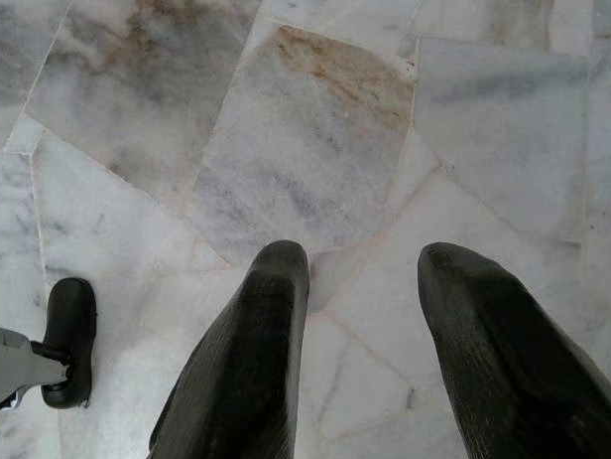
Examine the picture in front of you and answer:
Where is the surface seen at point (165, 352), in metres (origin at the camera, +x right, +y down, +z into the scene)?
(-0.226, 0.198, 0.640)

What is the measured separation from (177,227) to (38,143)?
0.274 meters

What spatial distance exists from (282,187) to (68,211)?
1.163 feet

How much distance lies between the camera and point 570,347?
0.063 m

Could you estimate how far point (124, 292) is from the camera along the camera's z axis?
2.121 feet

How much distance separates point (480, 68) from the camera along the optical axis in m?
0.717

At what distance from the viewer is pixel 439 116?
0.702 meters

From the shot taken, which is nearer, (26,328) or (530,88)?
(26,328)

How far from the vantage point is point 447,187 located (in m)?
0.690

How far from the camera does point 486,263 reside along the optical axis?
3.16 inches

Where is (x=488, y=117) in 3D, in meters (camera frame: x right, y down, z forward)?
(0.326, -0.199, 0.709)

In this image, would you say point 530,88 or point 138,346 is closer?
point 138,346

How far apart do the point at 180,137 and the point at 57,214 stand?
237 millimetres

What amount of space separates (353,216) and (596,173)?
1.481 ft

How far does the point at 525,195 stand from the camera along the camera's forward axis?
70.1cm

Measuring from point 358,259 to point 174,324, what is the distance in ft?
1.048

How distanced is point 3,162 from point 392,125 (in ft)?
2.159

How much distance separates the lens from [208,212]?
664 millimetres

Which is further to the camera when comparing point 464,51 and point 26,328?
point 464,51

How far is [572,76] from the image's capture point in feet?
2.399

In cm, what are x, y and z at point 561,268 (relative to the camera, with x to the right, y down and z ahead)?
(44.7, 6.8, 69.3)
